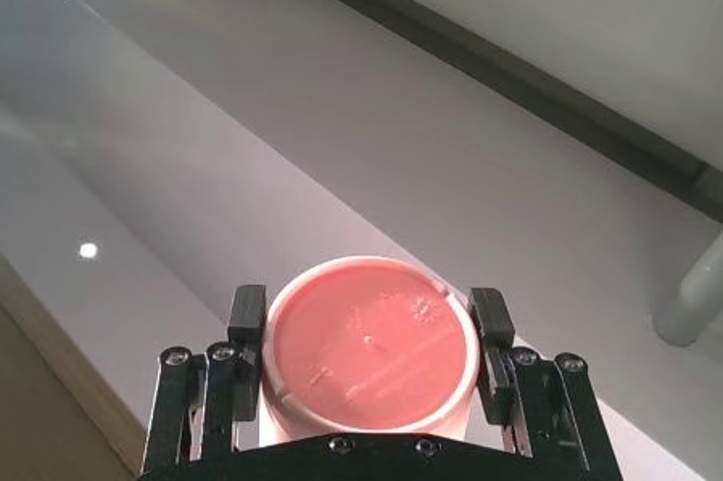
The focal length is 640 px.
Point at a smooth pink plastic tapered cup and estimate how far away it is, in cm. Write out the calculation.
Pixel: (372, 340)
Edge pixels: (263, 352), (477, 345)
Size in pixels = √((477 - 263)² + (352 - 345)²) = 214 px
Real size ≈ 5.2 cm
Distance from the camera = focal length · real size / size in pixels = 640 · 5.2 / 214 = 15.6 cm
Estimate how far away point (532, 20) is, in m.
0.88
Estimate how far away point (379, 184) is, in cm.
81.3
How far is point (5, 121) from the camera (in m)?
1.63
